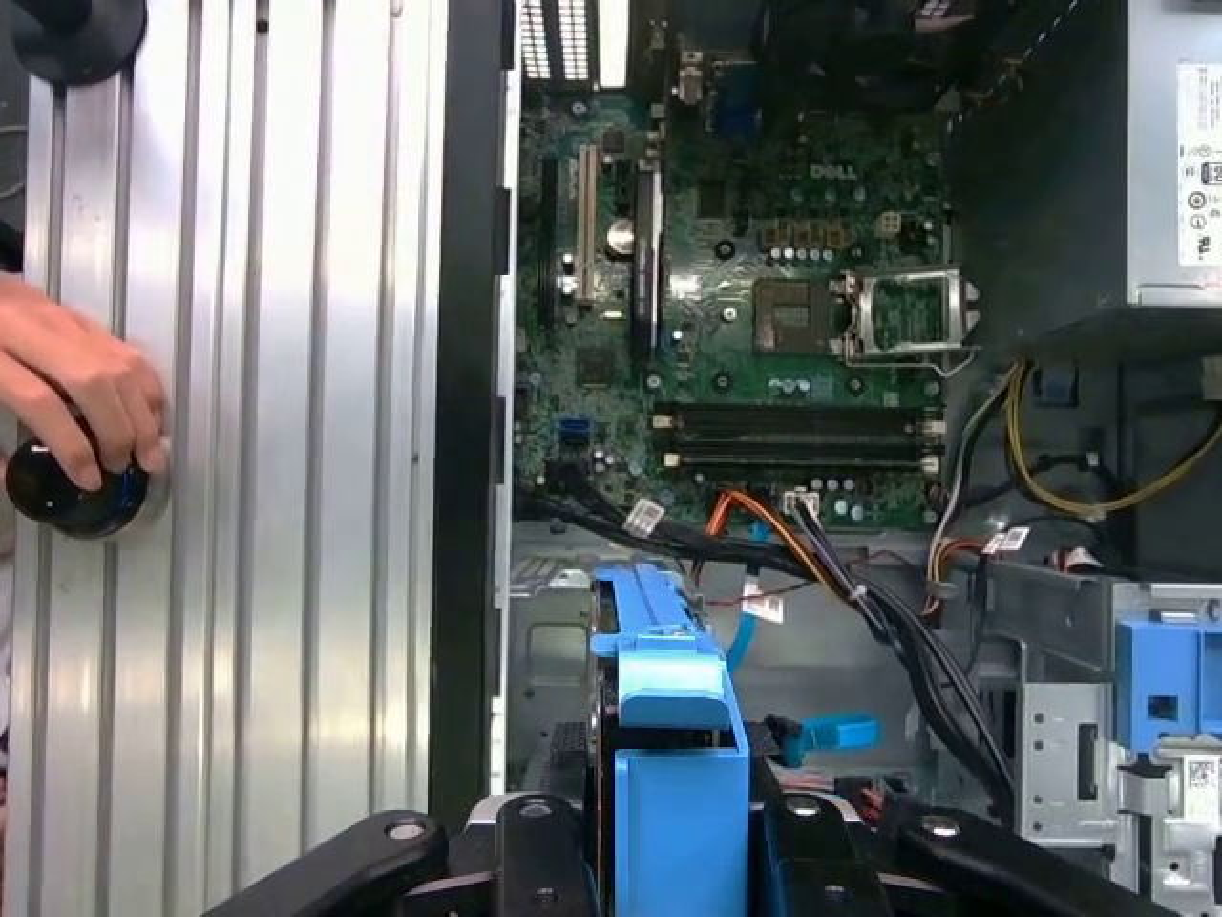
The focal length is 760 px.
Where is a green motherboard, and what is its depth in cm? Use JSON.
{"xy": [783, 211], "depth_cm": 42.6}
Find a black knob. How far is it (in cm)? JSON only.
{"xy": [44, 495], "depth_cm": 39.0}
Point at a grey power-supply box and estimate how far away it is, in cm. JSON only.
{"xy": [1083, 153], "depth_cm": 31.3}
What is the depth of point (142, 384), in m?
0.42
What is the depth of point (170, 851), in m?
0.44
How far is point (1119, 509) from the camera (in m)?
0.41
